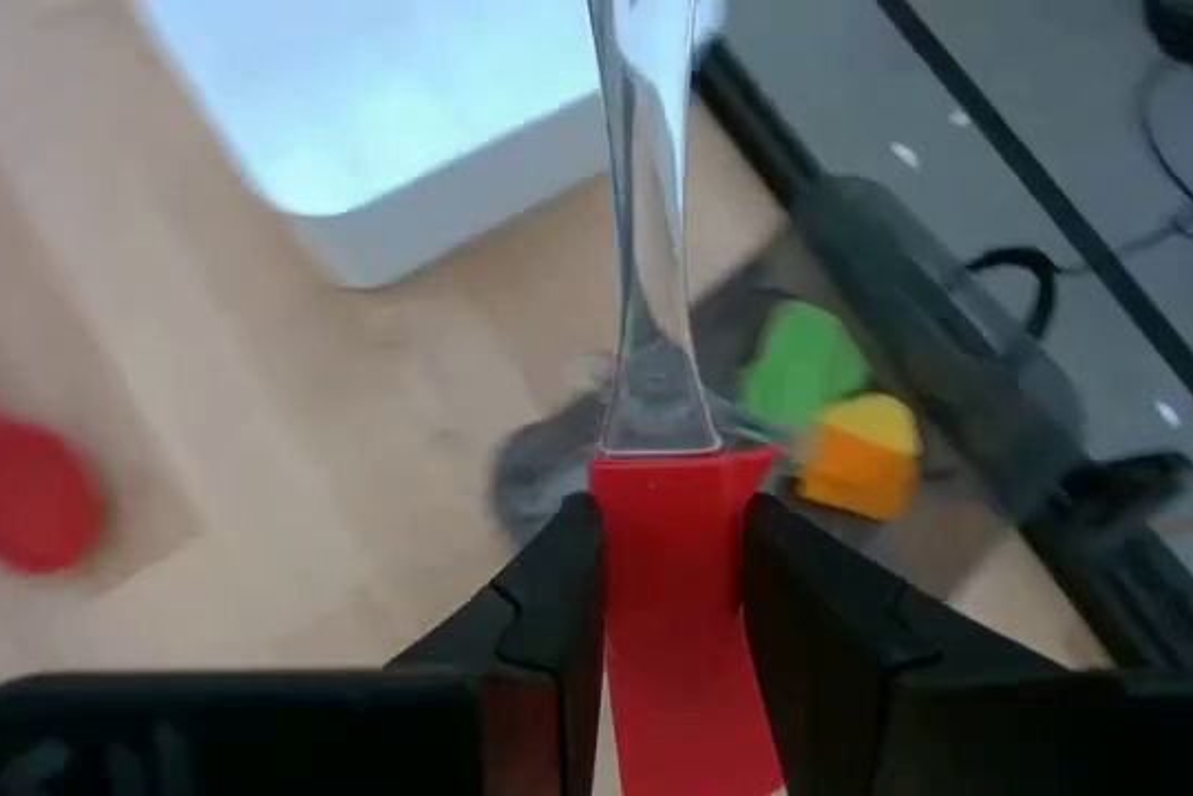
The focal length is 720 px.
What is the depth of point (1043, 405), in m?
0.317
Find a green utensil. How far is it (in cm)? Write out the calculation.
Location: (807, 372)
Opposite edges: (759, 349), (854, 392)
Apparent size = sqrt((854 - 759)**2 + (392 - 349)**2) = 104 px
Physical size ~ 4.9 cm
Distance = focal length * physical size / apparent size = 720 * 4.9 / 104 = 33.9 cm
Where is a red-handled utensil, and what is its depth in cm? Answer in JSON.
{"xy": [23, 483], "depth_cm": 26.3}
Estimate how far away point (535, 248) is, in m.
0.334
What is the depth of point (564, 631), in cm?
6.6
